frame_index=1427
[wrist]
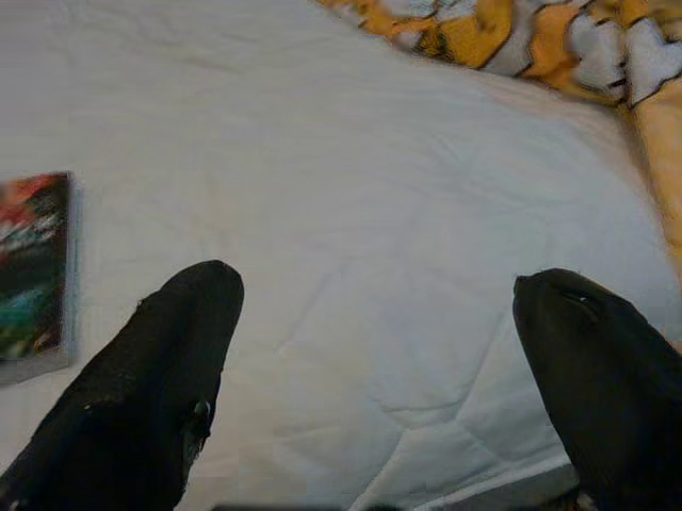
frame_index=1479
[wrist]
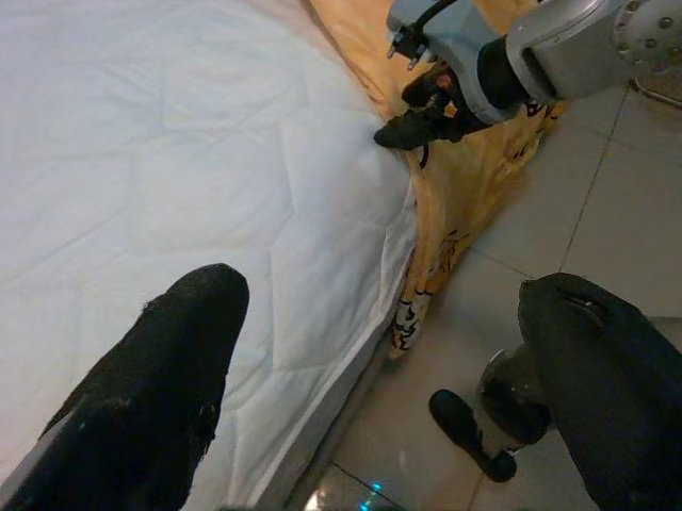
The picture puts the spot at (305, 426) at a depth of 329 mm.
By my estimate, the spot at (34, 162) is 314 mm from the camera.
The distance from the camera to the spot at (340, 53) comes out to 375 mm.
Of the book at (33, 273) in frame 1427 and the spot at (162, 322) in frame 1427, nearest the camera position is the spot at (162, 322) in frame 1427.
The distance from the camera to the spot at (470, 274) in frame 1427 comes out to 328 mm.
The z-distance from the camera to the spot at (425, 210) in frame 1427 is 376 mm.
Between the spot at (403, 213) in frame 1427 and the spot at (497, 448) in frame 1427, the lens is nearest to the spot at (497, 448) in frame 1427.
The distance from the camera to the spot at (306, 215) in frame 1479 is 318 mm.
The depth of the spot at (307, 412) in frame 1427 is 264 mm.
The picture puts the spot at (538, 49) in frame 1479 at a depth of 241 mm.
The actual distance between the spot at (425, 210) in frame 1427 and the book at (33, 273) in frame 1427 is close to 303 mm.
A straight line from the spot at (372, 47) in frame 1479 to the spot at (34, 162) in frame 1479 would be 280 mm long.
